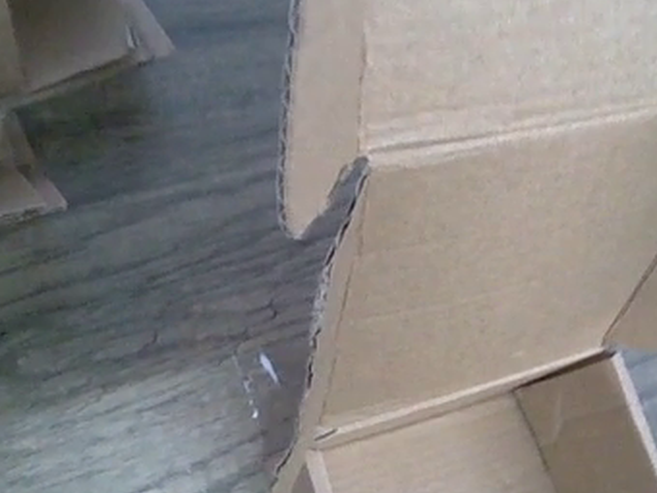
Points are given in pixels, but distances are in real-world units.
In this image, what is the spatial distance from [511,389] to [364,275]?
15.7 cm

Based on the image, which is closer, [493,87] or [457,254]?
[493,87]

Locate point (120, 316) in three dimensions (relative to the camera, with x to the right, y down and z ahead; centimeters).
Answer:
(-7.3, 2.5, 26.7)

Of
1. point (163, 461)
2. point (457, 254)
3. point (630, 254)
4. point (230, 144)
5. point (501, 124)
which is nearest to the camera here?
point (501, 124)

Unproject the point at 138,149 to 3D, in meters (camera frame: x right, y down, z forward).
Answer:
(-0.072, -0.036, 0.290)

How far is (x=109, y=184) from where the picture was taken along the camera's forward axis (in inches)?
11.08

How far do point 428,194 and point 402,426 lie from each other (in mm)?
154

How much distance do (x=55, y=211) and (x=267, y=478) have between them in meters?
0.122

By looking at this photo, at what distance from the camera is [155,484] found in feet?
0.824

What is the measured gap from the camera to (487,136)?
0.470ft

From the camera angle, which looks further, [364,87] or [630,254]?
[630,254]

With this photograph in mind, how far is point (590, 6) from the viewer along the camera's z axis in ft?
0.435

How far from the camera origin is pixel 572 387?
26.6 cm

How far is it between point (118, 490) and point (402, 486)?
102 mm

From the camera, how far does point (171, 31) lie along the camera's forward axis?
31.1cm

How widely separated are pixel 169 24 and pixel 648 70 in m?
0.214

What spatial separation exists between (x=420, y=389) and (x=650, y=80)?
0.104 metres

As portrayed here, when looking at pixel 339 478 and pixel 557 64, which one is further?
pixel 339 478

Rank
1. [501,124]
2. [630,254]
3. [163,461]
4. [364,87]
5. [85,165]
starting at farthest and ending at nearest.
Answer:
[85,165]
[163,461]
[630,254]
[501,124]
[364,87]

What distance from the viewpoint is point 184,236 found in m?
0.284

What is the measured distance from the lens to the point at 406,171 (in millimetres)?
141

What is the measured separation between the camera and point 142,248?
0.910ft

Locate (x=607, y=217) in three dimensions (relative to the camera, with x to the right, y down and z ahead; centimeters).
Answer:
(6.7, -0.7, 18.3)
